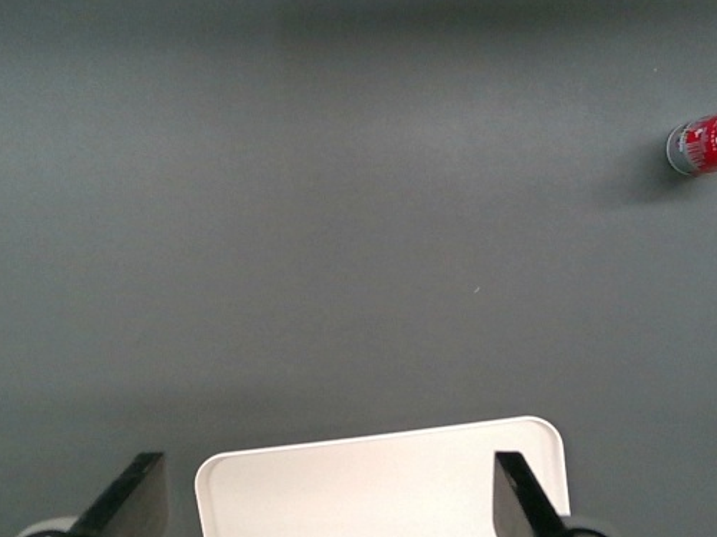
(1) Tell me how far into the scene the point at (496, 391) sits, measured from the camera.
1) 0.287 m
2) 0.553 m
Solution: 2)
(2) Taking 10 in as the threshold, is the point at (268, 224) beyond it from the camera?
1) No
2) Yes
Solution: 2)
